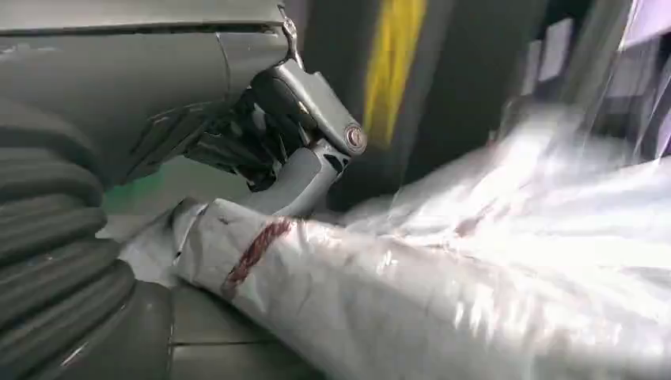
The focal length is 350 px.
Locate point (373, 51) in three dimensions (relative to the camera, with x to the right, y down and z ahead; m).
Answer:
(0.029, -0.107, 0.260)

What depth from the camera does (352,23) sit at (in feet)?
0.84

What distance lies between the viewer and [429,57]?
0.25 m

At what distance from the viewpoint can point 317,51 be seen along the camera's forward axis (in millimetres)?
272

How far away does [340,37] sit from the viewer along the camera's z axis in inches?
10.36

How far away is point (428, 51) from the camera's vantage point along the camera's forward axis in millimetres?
249

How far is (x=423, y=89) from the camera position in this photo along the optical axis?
258 mm

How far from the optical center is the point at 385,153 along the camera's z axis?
0.924 feet

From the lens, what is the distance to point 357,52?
0.26 meters

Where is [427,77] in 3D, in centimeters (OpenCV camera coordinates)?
(6.9, -8.5, 25.5)

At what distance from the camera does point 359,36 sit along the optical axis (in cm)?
25.9

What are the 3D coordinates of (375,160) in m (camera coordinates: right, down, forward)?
(0.034, -0.027, 0.286)
